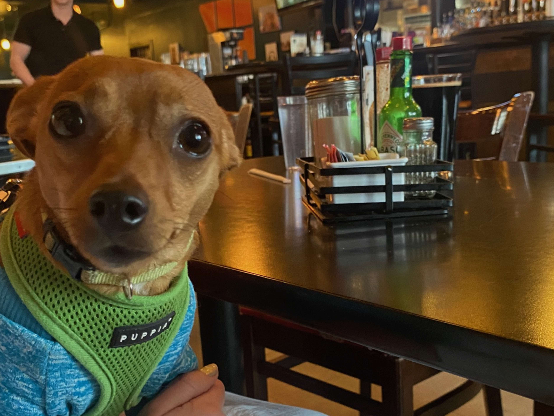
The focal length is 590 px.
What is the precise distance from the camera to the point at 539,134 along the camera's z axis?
3388 millimetres

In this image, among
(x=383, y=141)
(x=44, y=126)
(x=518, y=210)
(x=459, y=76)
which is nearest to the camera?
(x=44, y=126)

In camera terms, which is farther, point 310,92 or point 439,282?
point 310,92

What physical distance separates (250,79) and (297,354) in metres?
4.52

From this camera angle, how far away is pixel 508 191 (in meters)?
1.14

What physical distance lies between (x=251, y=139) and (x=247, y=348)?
3869 millimetres

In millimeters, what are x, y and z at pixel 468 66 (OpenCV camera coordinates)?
(1462, -1080, 4466)

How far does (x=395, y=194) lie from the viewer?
98 cm

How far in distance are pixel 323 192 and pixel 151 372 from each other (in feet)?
1.28

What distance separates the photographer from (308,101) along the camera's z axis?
4.53 ft

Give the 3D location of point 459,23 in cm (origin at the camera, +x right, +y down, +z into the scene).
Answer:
(154, -156, 495)

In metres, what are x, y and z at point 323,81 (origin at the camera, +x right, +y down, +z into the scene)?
(0.10, -0.28, 1.29)

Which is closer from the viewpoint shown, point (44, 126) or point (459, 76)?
point (44, 126)

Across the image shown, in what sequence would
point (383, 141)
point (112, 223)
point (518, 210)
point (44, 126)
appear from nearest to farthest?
point (112, 223), point (44, 126), point (518, 210), point (383, 141)

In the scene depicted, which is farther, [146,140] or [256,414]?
[256,414]

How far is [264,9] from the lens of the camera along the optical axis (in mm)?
8358

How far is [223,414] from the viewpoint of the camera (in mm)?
741

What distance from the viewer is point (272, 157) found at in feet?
6.59

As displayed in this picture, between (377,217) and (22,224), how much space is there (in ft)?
1.72

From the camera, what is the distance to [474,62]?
4010mm

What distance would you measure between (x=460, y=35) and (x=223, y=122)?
322cm

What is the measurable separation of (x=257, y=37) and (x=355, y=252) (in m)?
8.27

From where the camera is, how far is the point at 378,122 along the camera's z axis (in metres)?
1.22
